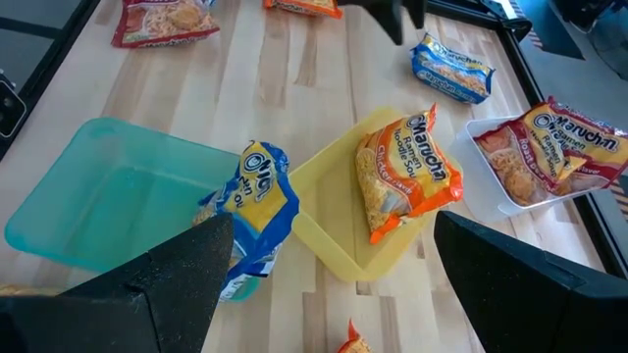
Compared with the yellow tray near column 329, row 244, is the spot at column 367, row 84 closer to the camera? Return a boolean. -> False
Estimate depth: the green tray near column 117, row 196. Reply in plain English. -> 31.8 cm or so.
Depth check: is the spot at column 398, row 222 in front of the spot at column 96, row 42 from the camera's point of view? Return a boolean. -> True
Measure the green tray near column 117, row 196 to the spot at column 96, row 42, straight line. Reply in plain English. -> Around 22.9 cm.
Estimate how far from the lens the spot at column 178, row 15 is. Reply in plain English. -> Its depth is about 40.8 cm.
